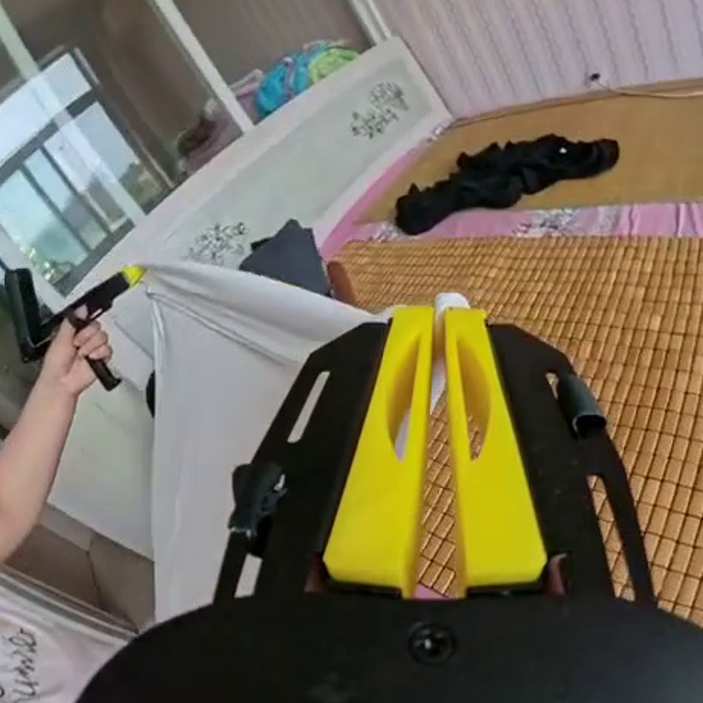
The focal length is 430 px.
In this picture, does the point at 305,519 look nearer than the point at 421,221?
Yes

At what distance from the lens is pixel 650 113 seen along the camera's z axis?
98.7 centimetres

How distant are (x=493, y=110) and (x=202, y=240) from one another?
135.2 centimetres

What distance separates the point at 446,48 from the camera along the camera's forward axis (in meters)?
1.550

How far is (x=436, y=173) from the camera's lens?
1430 millimetres

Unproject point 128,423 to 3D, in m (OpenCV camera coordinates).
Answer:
(-0.722, 0.238, 1.299)

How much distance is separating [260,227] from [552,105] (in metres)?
1.217

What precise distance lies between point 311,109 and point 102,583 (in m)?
2.334

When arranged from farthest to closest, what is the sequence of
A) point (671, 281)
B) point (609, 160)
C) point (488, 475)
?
point (609, 160), point (671, 281), point (488, 475)

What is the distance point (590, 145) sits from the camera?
3.165 ft

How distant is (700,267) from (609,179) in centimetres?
43.3

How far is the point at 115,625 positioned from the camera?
4.416ft

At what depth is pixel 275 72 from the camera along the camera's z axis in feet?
5.218

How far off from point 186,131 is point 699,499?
5.394 feet

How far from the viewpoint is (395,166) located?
1658 mm

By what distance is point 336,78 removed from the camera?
4.835 ft

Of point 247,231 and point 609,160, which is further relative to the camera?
point 247,231

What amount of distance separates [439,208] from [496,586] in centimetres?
125.4

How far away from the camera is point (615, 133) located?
1.020 meters

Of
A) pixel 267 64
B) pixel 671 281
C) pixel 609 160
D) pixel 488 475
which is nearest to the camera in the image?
pixel 488 475

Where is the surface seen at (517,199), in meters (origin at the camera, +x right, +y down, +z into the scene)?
(0.451, -0.418, 1.060)

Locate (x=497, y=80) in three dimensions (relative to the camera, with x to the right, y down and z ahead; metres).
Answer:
(0.603, -1.176, 1.534)

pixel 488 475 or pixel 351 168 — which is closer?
pixel 488 475
